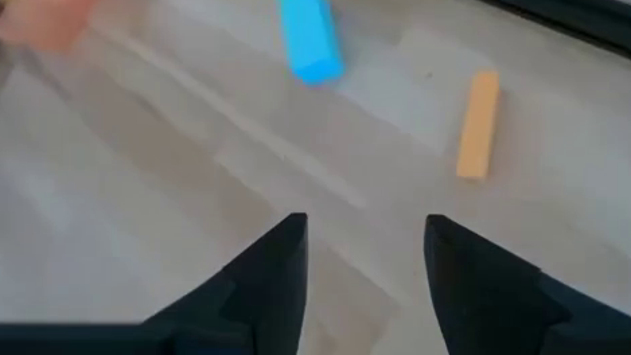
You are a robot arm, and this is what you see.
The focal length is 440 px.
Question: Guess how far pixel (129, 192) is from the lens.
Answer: Looks like 38.8 centimeters.

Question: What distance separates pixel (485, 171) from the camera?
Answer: Maybe 26.6 centimeters.

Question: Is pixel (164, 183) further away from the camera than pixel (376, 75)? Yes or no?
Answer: Yes.

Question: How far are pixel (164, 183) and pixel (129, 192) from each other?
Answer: Around 4.0 centimeters, point to point.

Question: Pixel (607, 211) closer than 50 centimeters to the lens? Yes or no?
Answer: Yes.

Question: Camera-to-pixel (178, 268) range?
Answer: The depth is 35.6 centimeters.

